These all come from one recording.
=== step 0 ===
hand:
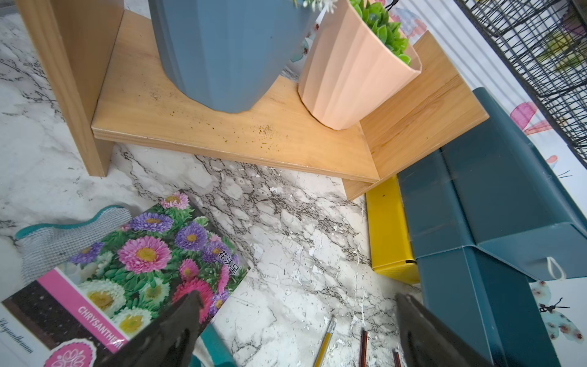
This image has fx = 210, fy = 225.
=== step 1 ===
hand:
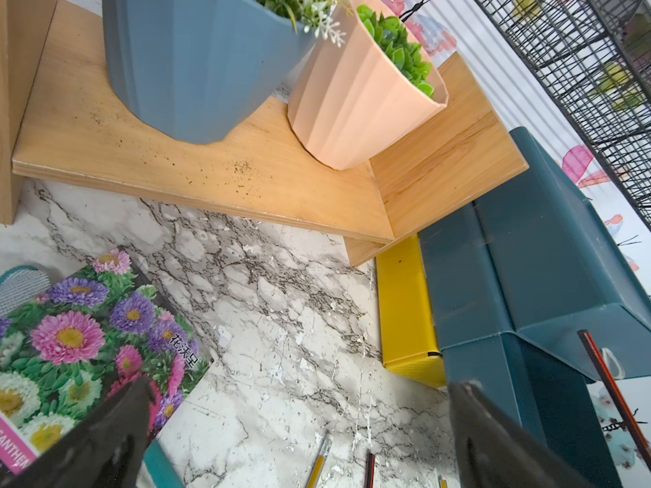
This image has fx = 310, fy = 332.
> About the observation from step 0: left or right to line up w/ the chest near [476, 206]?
right
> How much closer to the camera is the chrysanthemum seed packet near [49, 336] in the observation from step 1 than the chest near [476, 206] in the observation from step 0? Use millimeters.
52
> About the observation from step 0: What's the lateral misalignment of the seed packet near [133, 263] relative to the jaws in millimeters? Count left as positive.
+136
